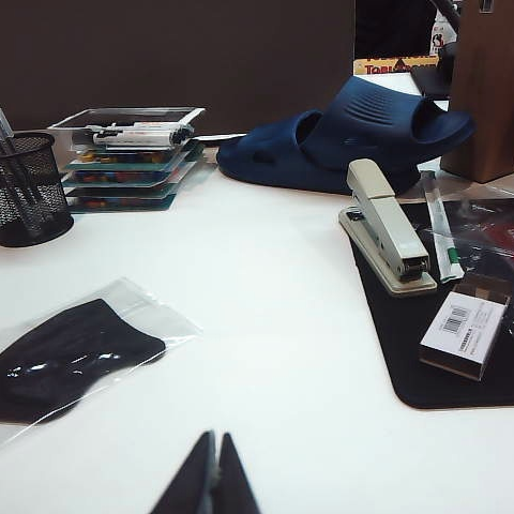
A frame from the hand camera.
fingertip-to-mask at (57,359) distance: 11.4 in
